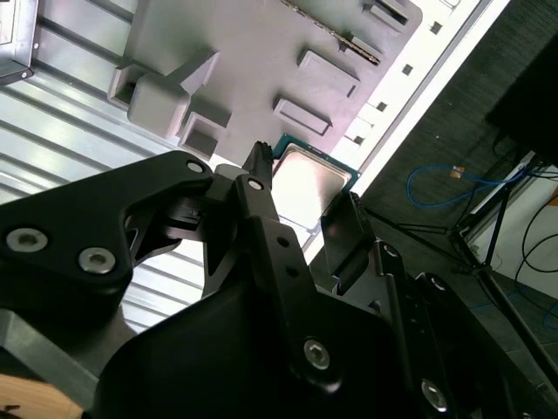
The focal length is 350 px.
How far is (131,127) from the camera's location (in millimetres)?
356

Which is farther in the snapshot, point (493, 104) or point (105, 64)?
point (493, 104)

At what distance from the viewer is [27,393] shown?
83.5 cm

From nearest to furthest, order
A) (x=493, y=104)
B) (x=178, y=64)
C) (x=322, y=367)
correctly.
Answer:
(x=322, y=367)
(x=178, y=64)
(x=493, y=104)

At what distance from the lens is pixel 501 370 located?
91 millimetres

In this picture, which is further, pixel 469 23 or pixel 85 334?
pixel 469 23

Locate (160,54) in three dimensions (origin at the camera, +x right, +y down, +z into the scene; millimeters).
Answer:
(-105, -139, 310)

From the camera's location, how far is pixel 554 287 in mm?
1466

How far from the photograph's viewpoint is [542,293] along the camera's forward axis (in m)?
1.575

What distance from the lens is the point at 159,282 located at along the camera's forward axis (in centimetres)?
47.1

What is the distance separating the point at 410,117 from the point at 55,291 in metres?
0.348

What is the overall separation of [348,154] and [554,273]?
1538mm

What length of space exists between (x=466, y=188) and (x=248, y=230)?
4.851ft

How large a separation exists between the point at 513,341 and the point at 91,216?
2314mm

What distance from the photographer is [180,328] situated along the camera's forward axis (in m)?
0.064

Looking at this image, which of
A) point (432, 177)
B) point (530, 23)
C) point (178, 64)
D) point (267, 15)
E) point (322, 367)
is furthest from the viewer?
point (432, 177)

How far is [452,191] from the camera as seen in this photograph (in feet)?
4.501

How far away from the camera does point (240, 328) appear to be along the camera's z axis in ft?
0.232

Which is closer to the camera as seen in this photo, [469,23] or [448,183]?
[469,23]

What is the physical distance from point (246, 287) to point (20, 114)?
388 mm

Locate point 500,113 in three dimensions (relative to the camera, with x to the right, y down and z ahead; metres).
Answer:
(0.767, -0.324, 1.173)

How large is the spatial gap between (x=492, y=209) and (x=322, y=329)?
137.8 cm

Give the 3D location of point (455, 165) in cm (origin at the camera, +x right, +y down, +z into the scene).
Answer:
(67.9, -16.4, 130.9)
